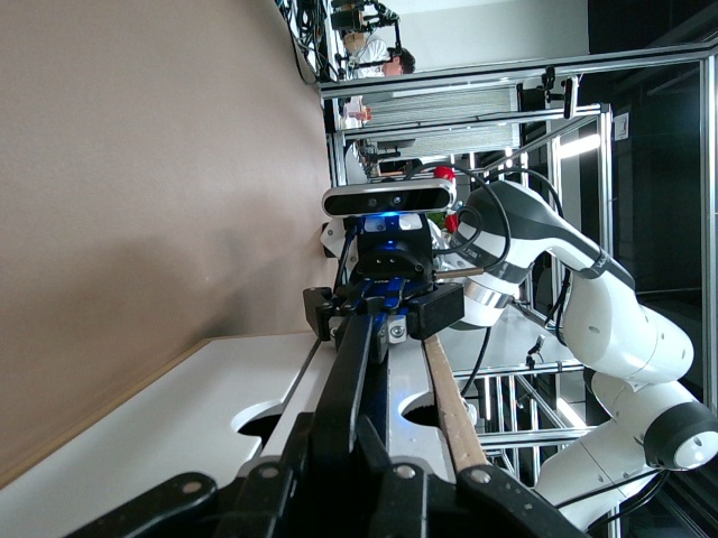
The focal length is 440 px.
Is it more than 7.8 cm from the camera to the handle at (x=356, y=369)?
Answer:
yes
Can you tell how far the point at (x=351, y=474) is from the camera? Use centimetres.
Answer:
13.0 cm
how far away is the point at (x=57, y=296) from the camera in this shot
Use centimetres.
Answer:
23.0 cm
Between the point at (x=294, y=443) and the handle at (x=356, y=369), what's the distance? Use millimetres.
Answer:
55 mm
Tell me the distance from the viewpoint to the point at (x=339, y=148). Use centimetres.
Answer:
184.1 cm
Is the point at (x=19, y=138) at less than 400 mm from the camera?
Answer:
yes
